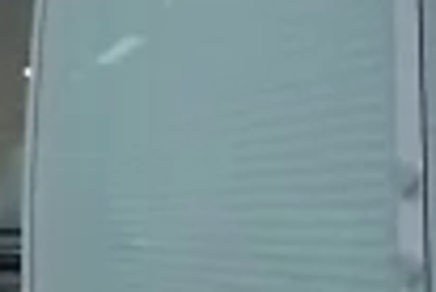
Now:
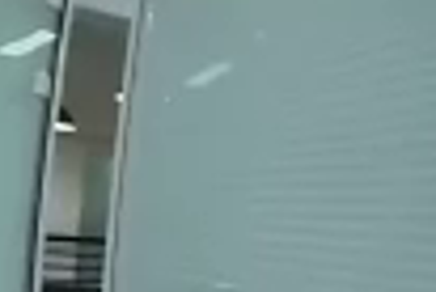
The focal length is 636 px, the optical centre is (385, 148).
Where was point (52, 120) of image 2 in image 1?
out of view
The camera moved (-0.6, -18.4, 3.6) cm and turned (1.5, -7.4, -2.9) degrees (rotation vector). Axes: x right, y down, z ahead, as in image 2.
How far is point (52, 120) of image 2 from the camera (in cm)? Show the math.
In image 1: out of view, so can't triangulate
Depth ≈ 250.1 cm
